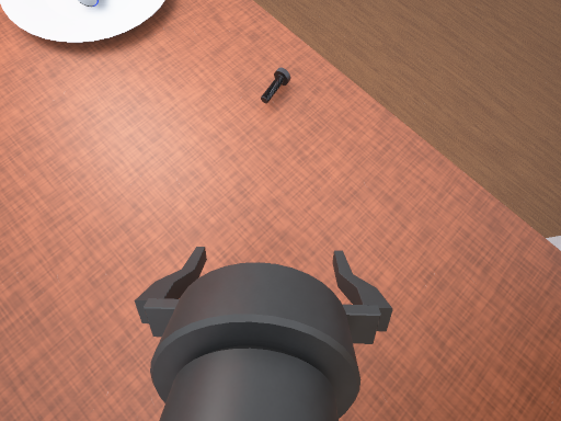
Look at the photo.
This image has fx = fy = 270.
**Question:** the depth at the bolt seen at (276, 84) (meters)? Round it. Leave out the unit.
**Answer:** 0.36

**Question:** What's the distance from my viewpoint to pixel (57, 360) (meters)? Round it. Leave out the unit.
**Answer:** 0.28

**Question:** what is distance of pixel (459, 288) to the camera
(Unit: meters) Round it. Leave out the unit.
**Answer:** 0.31

**Question:** Of the two, pixel (518, 70) and pixel (76, 150), which one is farther back?
**Answer:** pixel (518, 70)

